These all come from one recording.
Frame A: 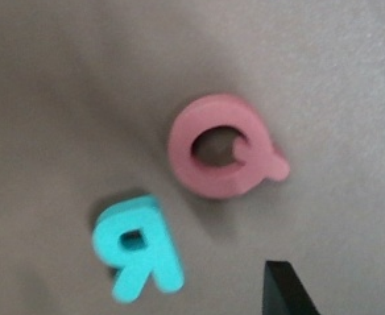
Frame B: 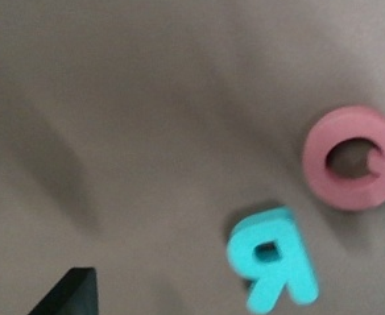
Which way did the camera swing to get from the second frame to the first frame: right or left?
Right.
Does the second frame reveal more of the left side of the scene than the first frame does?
Yes.
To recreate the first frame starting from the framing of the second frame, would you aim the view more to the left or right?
Right.
